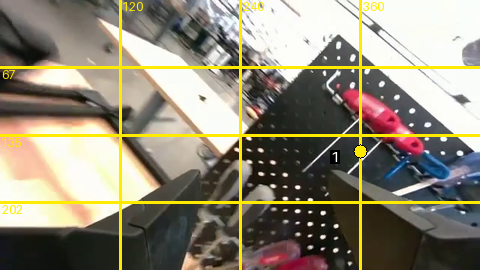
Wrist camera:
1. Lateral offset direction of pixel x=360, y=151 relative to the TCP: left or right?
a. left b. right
b
